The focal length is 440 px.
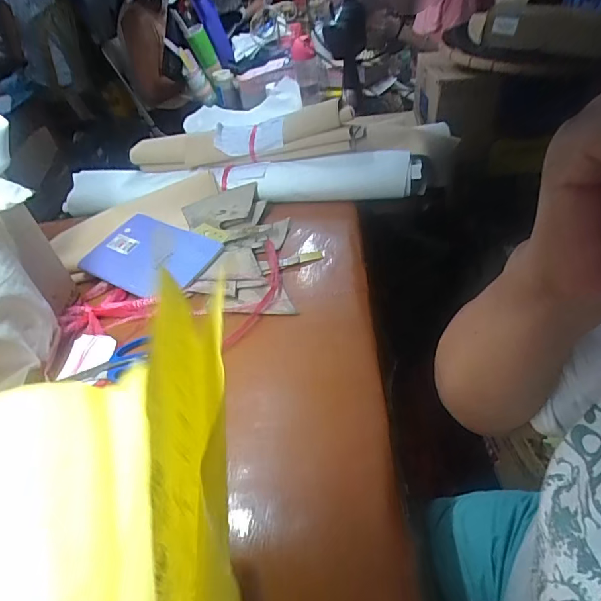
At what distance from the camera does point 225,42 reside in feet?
3.641

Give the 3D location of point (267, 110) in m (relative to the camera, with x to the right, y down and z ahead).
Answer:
(-0.103, -0.587, 1.343)

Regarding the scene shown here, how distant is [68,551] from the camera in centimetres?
23.6

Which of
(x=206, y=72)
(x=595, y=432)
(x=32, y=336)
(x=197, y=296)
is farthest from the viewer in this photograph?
(x=206, y=72)

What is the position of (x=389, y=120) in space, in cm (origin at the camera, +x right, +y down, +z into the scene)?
(17.7, -35.7, 86.4)

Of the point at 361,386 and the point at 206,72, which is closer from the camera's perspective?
the point at 361,386

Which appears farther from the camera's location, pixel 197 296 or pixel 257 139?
pixel 257 139

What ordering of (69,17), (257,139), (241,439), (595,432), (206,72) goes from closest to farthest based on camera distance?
(595,432)
(241,439)
(257,139)
(206,72)
(69,17)

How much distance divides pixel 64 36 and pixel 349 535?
2.086 meters

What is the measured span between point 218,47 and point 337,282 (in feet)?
2.804

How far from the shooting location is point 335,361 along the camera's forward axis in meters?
0.539

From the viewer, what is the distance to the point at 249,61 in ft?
4.410

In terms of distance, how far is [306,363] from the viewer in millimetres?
542

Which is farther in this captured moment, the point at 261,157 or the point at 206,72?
the point at 206,72

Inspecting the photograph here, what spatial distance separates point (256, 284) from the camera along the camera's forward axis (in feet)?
2.156

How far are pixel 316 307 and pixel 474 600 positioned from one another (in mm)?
372

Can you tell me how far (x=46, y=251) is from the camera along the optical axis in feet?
2.038

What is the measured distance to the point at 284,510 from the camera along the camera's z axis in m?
0.421

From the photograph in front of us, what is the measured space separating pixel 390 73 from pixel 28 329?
1.315 m

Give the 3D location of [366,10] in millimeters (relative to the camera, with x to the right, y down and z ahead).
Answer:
(195, -857, 1289)

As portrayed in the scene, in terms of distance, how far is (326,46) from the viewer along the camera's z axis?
3.731 ft

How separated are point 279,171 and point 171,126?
0.963 meters

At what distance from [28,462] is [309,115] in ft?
2.343
